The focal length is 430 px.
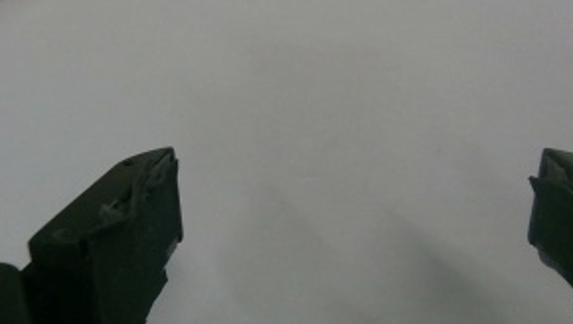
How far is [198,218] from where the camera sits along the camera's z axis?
0.424 feet

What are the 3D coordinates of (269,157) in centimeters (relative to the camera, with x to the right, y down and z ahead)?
(-0.5, -0.2, 13.9)

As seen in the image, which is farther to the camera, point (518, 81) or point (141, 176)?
point (518, 81)

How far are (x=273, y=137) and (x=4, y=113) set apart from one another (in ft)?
0.285

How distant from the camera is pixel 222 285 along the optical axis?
121 mm

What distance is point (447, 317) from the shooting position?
11.7cm

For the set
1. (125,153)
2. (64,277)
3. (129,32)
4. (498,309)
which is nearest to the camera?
(64,277)

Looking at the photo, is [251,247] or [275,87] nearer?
[251,247]

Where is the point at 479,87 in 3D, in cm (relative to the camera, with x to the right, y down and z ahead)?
(7.1, -2.7, 15.3)

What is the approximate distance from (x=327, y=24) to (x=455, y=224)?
89 mm

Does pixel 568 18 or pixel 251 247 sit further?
pixel 568 18

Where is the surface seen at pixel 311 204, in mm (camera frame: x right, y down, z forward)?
(8, 13, 131)

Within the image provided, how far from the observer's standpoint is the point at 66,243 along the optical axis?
0.063m

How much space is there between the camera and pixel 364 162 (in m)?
0.138

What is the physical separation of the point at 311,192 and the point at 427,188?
3.7cm

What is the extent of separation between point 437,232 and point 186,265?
74mm

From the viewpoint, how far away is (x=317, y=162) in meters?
0.138

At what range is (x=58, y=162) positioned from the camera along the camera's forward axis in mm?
136

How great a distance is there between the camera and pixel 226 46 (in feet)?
0.521

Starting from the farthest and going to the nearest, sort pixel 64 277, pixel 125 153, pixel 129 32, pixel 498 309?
pixel 129 32 > pixel 125 153 > pixel 498 309 > pixel 64 277

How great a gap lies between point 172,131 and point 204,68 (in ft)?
0.089

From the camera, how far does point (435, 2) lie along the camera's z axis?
0.173 metres

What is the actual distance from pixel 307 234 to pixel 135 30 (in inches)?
3.91
